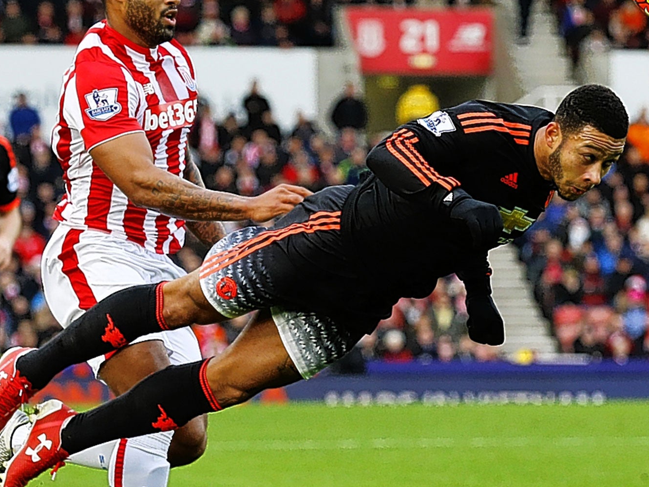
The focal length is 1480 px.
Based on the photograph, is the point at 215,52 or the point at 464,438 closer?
the point at 464,438

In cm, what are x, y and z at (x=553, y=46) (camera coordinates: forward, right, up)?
(2854, 438, 377)

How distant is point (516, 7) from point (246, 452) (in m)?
16.7

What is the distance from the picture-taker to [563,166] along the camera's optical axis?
5316 millimetres

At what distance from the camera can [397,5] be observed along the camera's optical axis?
27.4 meters

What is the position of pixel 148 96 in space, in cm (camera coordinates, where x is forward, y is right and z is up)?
(604, -71, 60)

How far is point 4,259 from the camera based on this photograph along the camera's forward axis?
8.47 metres

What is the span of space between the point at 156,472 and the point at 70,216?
117 centimetres

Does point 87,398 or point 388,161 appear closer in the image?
point 388,161

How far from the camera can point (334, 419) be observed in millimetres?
17701

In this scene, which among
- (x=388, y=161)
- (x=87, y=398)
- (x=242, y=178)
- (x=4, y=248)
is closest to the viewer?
(x=388, y=161)

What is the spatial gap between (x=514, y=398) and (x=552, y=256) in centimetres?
339

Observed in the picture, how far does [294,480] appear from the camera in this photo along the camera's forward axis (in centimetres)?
1153

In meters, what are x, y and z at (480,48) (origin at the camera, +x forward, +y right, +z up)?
(27.88, 2.91, 3.64)

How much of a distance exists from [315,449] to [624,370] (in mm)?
8348

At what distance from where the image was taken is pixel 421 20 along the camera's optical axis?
27324 mm

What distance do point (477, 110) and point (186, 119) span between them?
1.35m

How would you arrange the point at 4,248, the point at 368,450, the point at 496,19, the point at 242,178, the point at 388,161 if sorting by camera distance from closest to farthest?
1. the point at 388,161
2. the point at 4,248
3. the point at 368,450
4. the point at 242,178
5. the point at 496,19

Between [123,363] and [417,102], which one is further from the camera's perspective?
[417,102]

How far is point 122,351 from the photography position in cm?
584

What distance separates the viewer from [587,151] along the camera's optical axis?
529cm

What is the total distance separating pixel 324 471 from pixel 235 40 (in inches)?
566

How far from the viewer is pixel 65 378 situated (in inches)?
753
